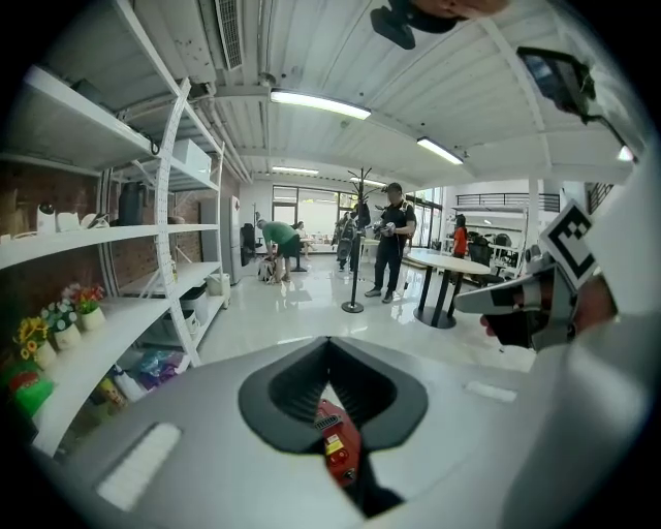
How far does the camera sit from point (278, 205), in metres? 4.61 m
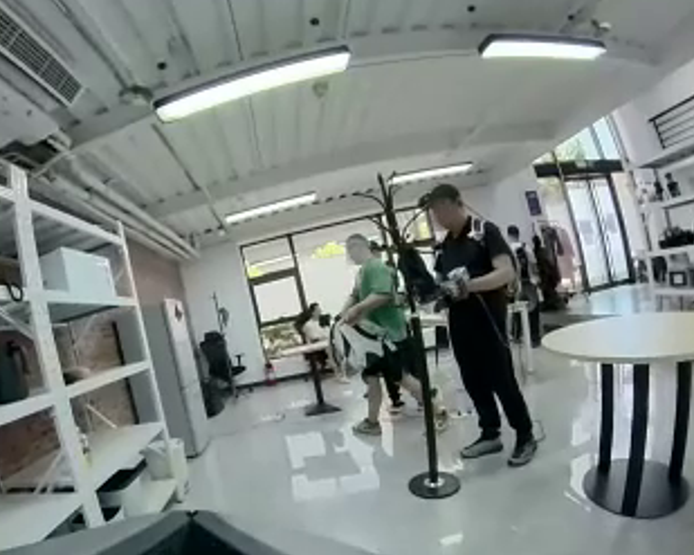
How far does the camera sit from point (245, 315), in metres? 4.97 m
